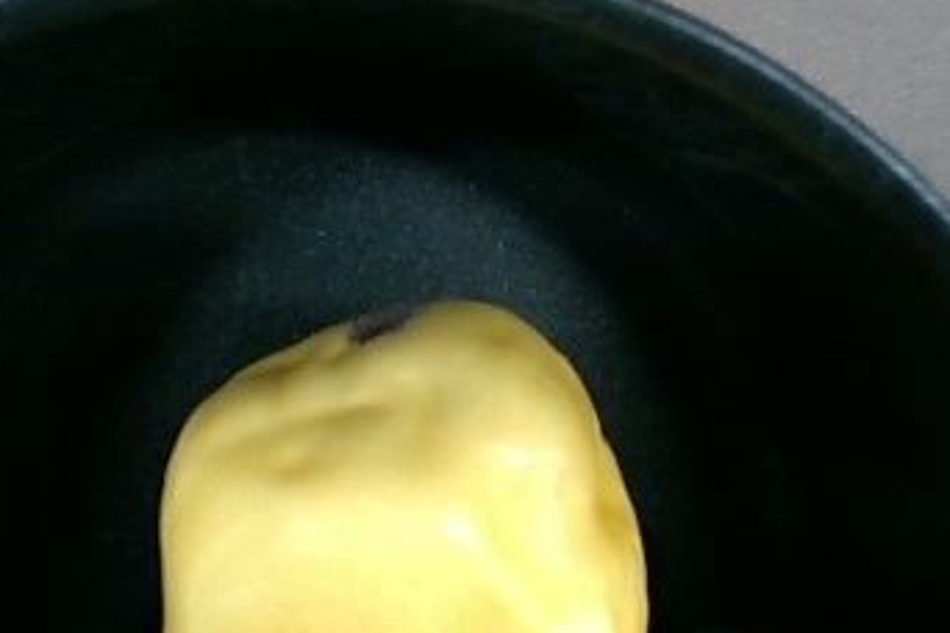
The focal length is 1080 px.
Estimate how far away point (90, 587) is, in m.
0.18
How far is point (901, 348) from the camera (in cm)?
13.3
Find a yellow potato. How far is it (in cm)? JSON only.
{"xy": [404, 559], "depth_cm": 10.4}
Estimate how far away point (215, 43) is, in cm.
12.9
